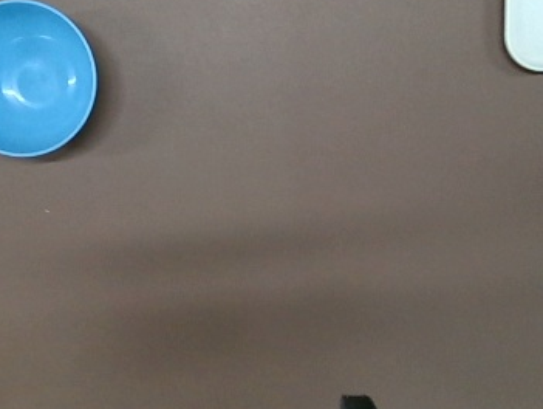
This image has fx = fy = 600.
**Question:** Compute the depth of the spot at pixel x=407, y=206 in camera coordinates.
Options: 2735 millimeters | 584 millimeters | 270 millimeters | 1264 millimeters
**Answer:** 584 millimeters

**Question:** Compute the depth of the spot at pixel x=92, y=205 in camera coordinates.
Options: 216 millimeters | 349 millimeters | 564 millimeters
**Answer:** 564 millimeters

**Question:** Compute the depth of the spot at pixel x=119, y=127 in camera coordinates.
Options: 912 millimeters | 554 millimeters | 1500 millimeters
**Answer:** 554 millimeters

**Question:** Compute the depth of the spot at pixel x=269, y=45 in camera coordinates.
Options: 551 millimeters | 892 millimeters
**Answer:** 551 millimeters

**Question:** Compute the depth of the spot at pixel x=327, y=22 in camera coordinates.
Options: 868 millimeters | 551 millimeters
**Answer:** 551 millimeters

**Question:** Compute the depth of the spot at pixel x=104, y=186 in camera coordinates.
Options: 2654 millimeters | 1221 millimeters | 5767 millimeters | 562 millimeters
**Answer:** 562 millimeters

